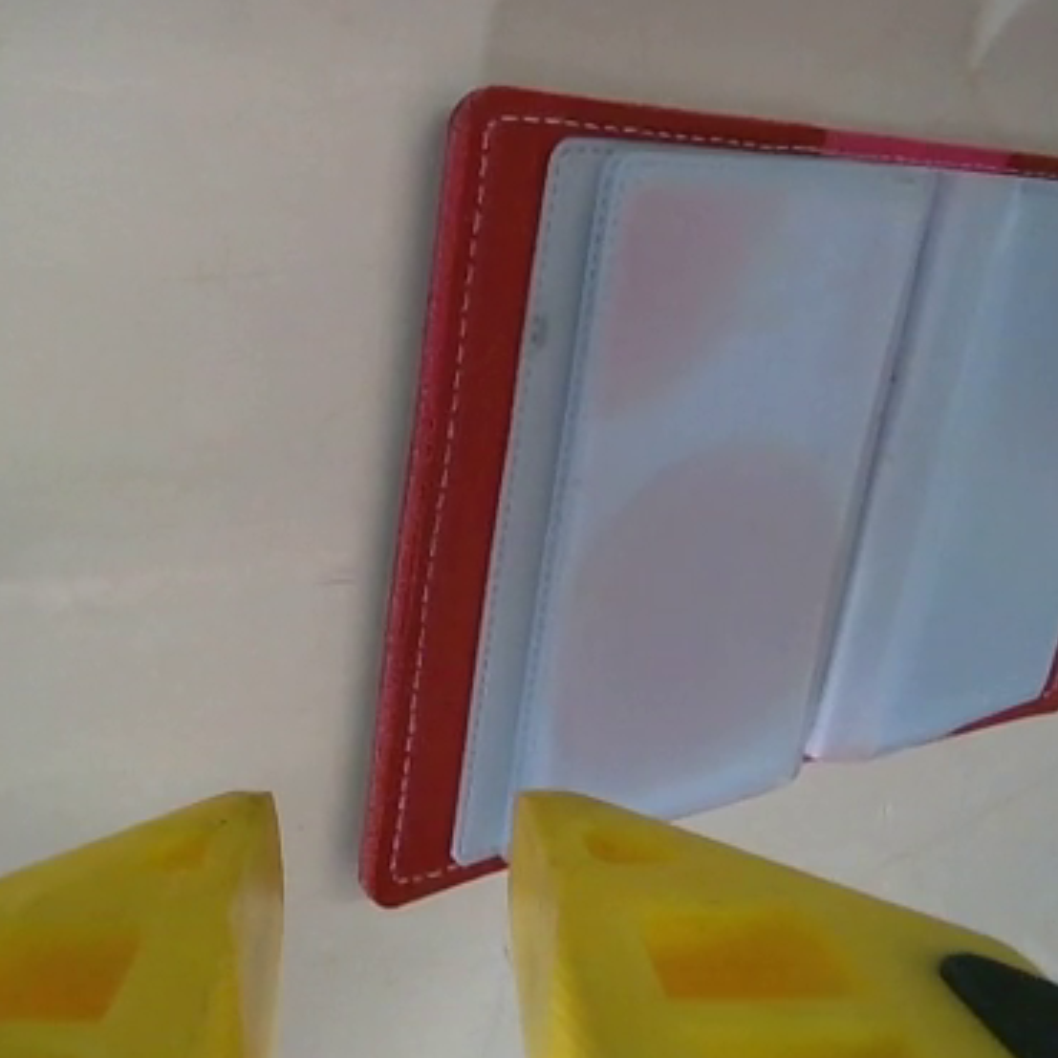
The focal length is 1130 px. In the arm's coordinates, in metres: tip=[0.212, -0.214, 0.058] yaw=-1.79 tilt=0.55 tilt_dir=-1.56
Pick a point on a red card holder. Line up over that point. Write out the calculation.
Red card holder: pixel (506, 136)
Spot straight below the gripper: (202, 632)
Gap right in the image ≈ 0.035 m
Gap up in the image ≈ 0.053 m
Image right, in the arm's axes = (cos(yaw), sin(yaw)) = (cos(-1.79), sin(-1.79)) = (-0.217, -0.976)
Image up, in the arm's axes = (-sin(yaw), cos(yaw)) = (0.976, -0.217)
Move = gap right × image right + gap up × image up = 0.035 × (-0.217, -0.976) + 0.053 × (0.976, -0.217) = (0.044, -0.046) m
Goal = tip + move = (0.212, -0.214) + (0.044, -0.046) = (0.256, -0.260) m
Distance to move = √(0.044² + (-0.046)²) = 0.064 m
Lined up to begin with (within 0.02 m)? 0.064 ≥ 0.02, so no
